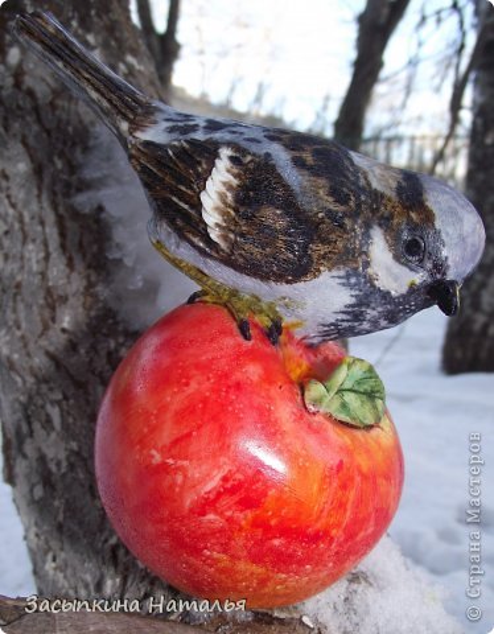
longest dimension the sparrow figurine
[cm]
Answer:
14.4 cm
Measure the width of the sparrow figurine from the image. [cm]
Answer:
5.3 cm
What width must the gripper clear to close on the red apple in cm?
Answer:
7.9 cm
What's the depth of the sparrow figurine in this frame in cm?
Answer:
27.0 cm
